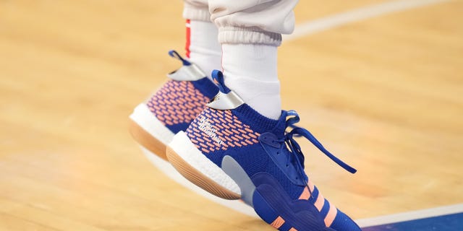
Not the pixel distance, the real one: how far is the gum rubber outsole at (199, 177) from the shoelace at (298, 149)? Answer in m.
0.16 m

How far are the white sock at (253, 76) and the shoe sole at (200, 168) from each other? Answer in m.
0.16 m

